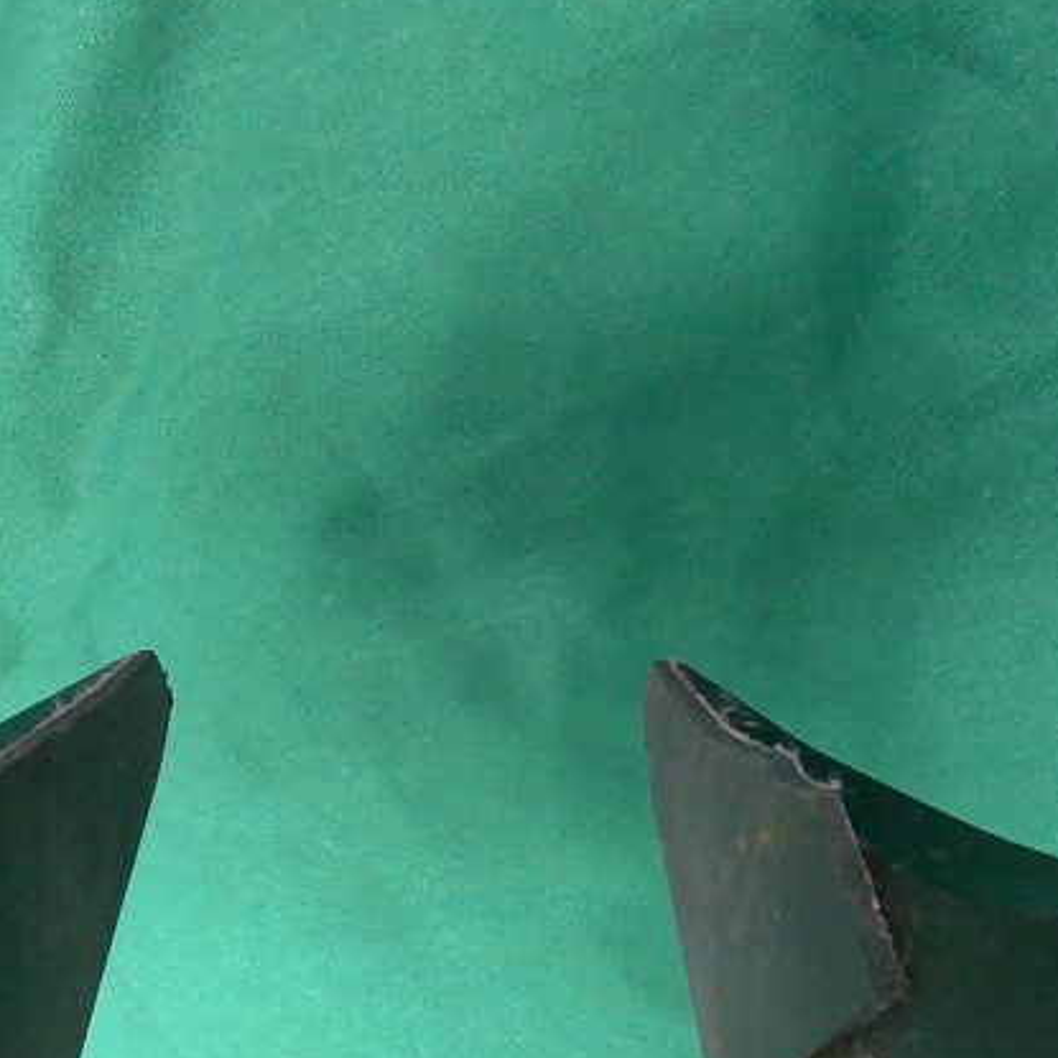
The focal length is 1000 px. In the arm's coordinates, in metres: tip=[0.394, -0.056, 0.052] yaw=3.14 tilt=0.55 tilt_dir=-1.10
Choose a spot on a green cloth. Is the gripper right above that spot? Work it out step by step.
Green cloth: at (419, 342)
Going straight down, the gripper lands at: (468, 585)
Error right in the image ≈ -0.008 m
Error up in the image ≈ 0.044 m
Image right, in the arm's axes = (cos(yaw), sin(yaw)) = (cos(3.14), sin(3.14)) = (-1.000, 0.002)
Image up, in the arm's axes = (-sin(yaw), cos(yaw)) = (-0.002, -1.000)
Move = error right * image right + error up * image up = -0.008 * (-1.000, 0.002) + 0.044 * (-0.002, -1.000) = (0.008, -0.044) m
New position = tip + move = (0.394, -0.056) + (0.008, -0.044) = (0.402, -0.100) m
Length of the move = sqrt(0.008^2 + (-0.044)^2) = 0.045 m
Lined up (within 0.02 m)? 0.045 >= 0.02, so no
